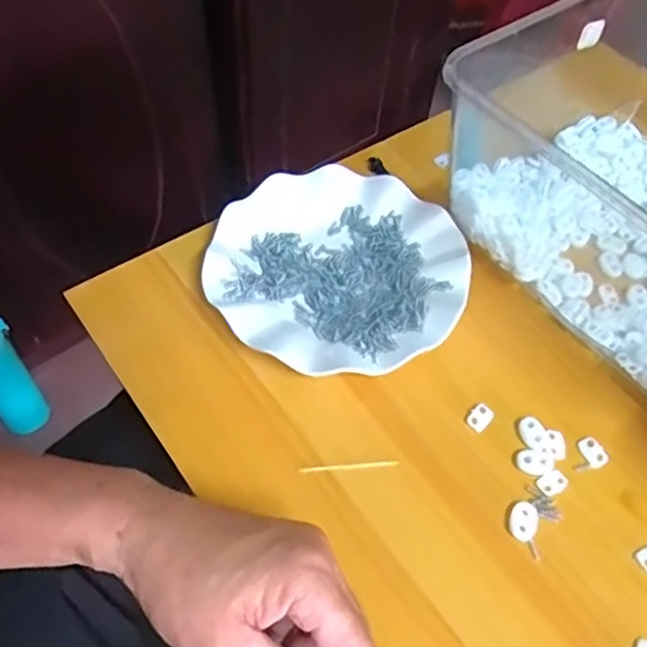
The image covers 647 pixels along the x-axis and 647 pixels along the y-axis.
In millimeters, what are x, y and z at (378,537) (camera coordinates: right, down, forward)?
(33, 128, 394)

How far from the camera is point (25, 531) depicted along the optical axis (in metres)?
0.301

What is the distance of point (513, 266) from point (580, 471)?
0.499 feet

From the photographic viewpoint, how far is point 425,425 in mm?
424

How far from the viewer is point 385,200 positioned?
1.711ft

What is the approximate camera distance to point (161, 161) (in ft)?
3.067

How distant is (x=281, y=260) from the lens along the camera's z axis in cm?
48.9

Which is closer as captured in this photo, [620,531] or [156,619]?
[156,619]

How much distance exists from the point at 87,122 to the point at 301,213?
0.473m

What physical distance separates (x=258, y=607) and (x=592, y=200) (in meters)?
0.414

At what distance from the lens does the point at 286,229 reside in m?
0.509

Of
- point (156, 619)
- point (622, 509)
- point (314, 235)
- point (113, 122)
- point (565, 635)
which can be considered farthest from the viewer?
point (113, 122)

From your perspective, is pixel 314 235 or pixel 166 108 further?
pixel 166 108

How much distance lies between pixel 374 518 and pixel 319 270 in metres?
0.185

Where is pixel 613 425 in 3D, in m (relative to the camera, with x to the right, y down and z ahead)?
(0.193, 0.068, 0.438)

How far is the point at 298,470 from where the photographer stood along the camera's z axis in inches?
16.01

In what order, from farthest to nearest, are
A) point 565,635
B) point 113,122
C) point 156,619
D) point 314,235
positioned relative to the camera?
point 113,122, point 314,235, point 565,635, point 156,619

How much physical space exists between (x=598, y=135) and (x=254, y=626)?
1.581 feet

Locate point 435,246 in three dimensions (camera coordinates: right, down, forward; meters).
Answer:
(0.084, -0.057, 0.494)

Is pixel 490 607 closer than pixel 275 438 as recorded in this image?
Yes

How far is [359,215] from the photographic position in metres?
0.521

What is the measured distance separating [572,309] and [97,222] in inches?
27.71

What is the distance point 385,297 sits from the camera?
475 mm
